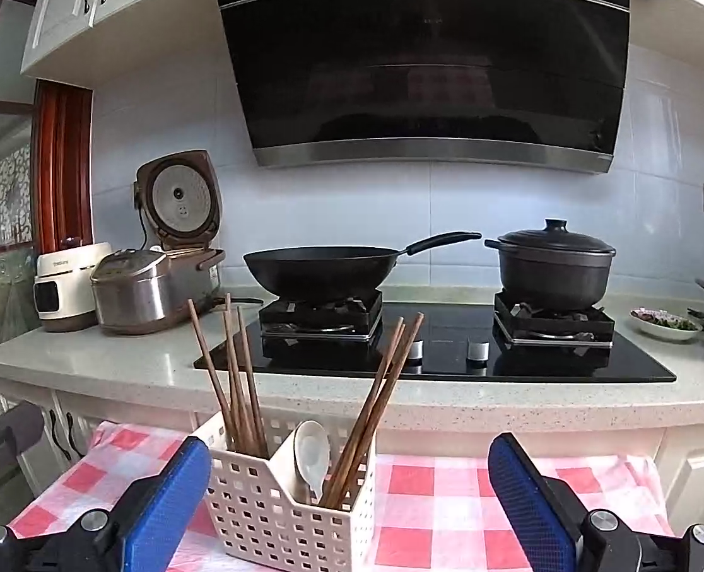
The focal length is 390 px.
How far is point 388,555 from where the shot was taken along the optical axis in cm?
31.9

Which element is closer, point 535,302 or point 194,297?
point 535,302

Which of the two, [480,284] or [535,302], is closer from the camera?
[535,302]

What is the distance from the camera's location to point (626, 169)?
874mm

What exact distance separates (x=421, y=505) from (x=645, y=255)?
3.276ft

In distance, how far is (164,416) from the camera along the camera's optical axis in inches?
21.97

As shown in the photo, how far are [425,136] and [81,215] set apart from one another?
1171 millimetres

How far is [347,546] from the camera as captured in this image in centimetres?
26.3

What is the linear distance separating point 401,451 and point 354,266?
12.47 inches

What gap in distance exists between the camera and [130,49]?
0.94 metres

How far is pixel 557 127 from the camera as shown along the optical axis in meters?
0.78

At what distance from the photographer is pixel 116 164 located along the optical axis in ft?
3.75

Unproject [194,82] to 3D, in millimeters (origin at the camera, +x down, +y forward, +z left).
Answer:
(-657, 1038, 484)

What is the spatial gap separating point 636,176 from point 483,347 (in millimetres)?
818

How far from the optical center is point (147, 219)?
3.690 feet

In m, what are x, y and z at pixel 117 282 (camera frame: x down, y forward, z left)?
(-0.023, 0.745, 0.513)

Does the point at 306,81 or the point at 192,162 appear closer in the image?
the point at 306,81
